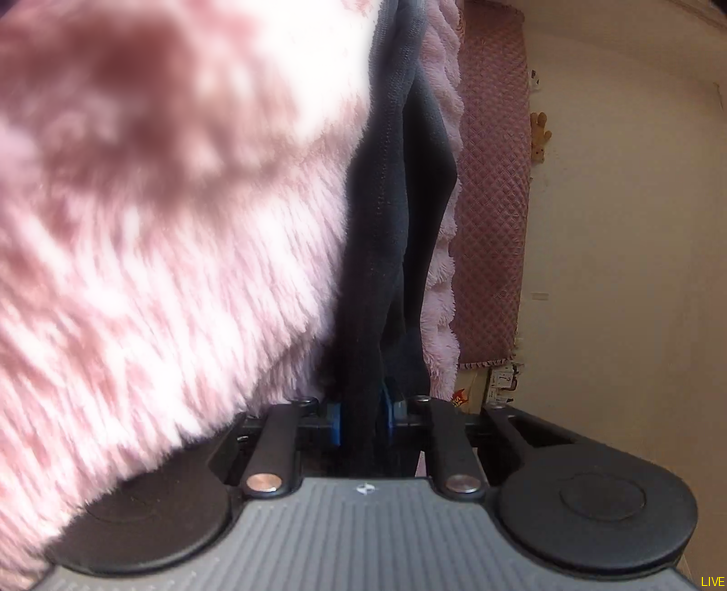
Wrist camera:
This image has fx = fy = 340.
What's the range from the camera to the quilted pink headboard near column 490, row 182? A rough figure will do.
Maybe 1.5 m.

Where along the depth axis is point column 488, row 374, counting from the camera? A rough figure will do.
1.8 m, roughly.

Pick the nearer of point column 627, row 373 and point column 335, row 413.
Point column 335, row 413, by the look of it.

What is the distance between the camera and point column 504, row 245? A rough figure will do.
Somewhere near 1.6 m.

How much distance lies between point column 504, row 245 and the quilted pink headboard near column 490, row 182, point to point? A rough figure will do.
I get 0.3 m.

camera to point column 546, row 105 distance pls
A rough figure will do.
The depth is 1.5 m.

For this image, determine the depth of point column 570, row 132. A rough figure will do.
Around 1.5 m.

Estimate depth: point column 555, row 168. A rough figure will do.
About 1.6 m.

